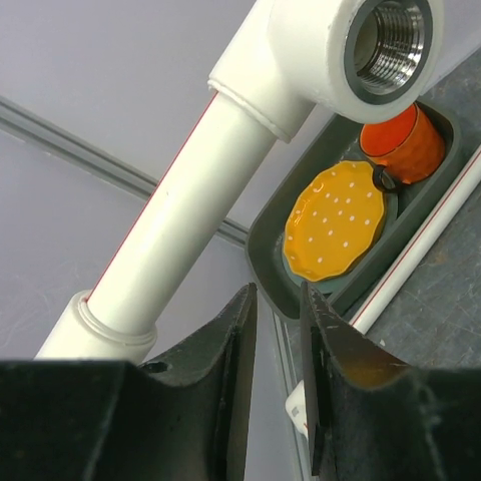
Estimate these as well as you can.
The orange cup sits 48.1 centimetres from the camera.
With respect to the gripper tips, the lateral displacement of the orange cup is 15.2 centimetres to the right.
